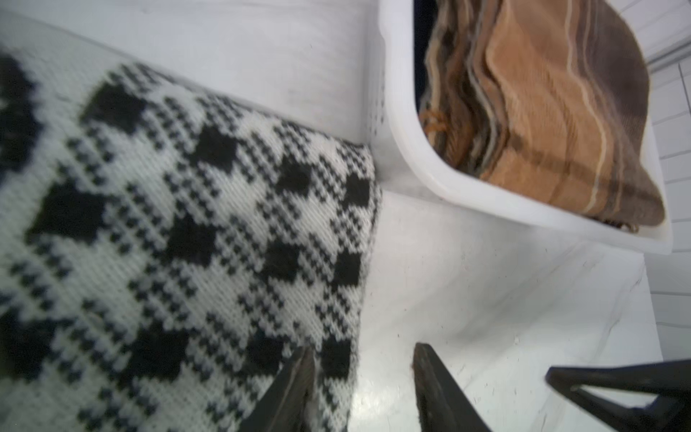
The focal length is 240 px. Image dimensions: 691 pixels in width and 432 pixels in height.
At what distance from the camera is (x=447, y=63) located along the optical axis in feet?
0.47

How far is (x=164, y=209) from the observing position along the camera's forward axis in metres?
0.10

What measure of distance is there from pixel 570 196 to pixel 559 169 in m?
0.02

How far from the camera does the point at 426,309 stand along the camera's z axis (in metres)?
0.22

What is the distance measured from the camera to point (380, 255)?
0.671ft

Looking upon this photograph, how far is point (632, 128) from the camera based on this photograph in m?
0.20

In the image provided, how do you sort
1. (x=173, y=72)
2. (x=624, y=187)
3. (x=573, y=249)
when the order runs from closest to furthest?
(x=173, y=72) → (x=624, y=187) → (x=573, y=249)

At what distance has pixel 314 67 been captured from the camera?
0.651 ft

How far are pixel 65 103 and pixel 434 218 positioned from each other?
24.8 centimetres

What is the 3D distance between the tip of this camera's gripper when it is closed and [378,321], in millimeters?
106

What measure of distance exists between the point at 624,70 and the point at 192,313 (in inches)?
14.94

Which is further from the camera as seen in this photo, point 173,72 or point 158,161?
point 173,72

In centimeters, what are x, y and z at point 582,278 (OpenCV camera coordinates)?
(35.5, 9.2, 37.2)

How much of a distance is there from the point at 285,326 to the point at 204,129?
0.322ft

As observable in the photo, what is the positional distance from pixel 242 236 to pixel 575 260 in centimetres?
47.3

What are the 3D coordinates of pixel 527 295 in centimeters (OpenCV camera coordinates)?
(21.5, 9.2, 29.7)

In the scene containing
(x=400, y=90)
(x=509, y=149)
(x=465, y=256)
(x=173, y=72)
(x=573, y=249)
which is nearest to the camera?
(x=400, y=90)

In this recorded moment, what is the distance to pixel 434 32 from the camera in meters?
0.15

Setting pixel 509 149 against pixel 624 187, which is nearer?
pixel 509 149

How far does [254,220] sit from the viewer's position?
0.12 meters

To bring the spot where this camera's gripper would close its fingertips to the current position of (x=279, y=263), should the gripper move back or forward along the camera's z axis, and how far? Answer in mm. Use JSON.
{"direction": "forward", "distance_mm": 28}

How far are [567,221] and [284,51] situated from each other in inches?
8.79

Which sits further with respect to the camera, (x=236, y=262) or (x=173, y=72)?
(x=173, y=72)

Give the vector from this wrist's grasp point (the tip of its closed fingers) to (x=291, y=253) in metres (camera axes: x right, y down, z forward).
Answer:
(-0.031, -0.032, 0.031)

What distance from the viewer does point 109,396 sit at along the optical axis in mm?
88

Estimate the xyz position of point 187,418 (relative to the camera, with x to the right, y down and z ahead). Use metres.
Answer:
(-0.067, 0.077, 0.098)

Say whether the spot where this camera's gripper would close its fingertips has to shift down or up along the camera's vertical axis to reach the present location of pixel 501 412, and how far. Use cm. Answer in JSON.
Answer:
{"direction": "down", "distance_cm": 13.9}
